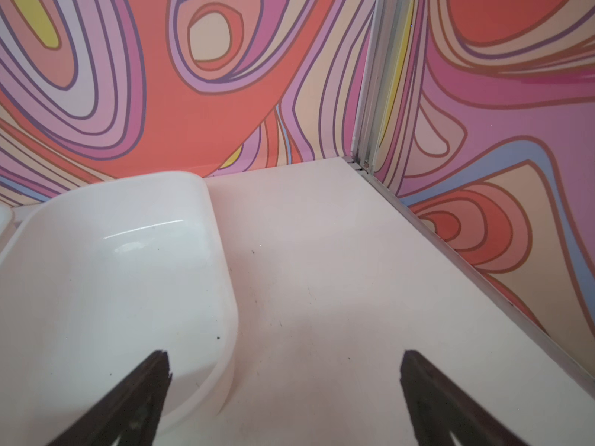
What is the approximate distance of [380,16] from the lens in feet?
1.26

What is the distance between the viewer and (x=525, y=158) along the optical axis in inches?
10.50

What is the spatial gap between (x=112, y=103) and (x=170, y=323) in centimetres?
31.4

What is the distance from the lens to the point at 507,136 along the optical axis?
278 mm

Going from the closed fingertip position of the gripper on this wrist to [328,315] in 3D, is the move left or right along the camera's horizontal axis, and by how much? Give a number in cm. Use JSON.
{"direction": "right", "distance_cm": 3.5}

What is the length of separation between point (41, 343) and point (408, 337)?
0.990ft

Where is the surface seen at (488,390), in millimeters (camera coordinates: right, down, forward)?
(138, 114, 192)

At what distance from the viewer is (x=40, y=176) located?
0.36 meters

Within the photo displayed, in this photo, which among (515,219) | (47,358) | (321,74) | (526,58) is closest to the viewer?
(47,358)

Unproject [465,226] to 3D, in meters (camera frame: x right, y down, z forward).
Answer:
(0.220, 0.005, 0.344)

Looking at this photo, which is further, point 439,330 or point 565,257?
point 565,257

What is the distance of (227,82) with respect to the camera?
1.228ft

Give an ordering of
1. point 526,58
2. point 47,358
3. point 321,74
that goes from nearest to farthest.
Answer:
point 47,358, point 526,58, point 321,74

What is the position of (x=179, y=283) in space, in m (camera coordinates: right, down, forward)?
(-0.120, 0.057, 0.245)

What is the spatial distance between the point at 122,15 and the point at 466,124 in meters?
0.44

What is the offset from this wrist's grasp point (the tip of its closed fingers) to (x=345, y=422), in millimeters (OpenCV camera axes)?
(39, 76, 78)

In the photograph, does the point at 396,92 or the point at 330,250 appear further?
the point at 396,92

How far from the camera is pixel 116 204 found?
0.27m

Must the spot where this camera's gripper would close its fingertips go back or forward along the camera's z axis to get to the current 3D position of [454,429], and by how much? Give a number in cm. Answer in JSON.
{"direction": "back", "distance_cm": 2.3}

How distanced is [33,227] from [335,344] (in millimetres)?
292

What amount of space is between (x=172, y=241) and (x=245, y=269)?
9.9 cm

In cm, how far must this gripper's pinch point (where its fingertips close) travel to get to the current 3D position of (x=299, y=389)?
11.1

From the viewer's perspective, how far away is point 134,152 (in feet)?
1.26

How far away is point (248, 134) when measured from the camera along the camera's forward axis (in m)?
0.43

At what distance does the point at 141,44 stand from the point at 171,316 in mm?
330

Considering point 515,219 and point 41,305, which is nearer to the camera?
point 41,305

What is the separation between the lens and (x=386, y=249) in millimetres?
294
